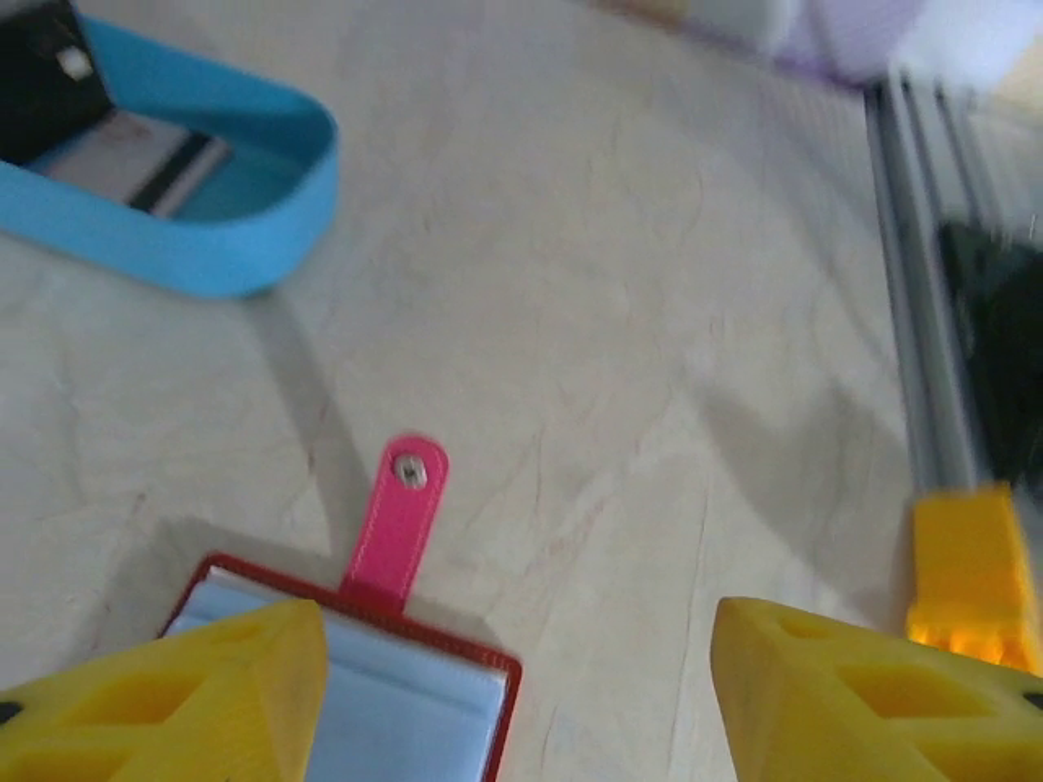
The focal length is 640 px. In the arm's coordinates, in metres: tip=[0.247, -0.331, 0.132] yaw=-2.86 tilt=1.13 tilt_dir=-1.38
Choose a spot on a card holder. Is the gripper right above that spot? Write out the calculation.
Card holder: pixel (408, 701)
Where the gripper would land: (447, 756)
Error right in the picture ~ -0.012 m
Error up in the picture ~ 0.014 m
Picture right, in the arm's axes = (cos(yaw), sin(yaw)) = (cos(-2.86), sin(-2.86)) = (-0.961, -0.278)
Picture up, in the arm's axes = (-sin(yaw), cos(yaw)) = (0.278, -0.961)
Move = error right * picture right + error up * picture up = -0.012 * (-0.961, -0.278) + 0.014 * (0.278, -0.961) = (0.015, -0.010) m
Goal = tip + move = (0.247, -0.331) + (0.015, -0.010) = (0.262, -0.341) m
Distance to move = sqrt(0.015**2 + (-0.010)**2) = 0.018 m
Lined up (within 0.02 m)? 0.018 < 0.02, so yes
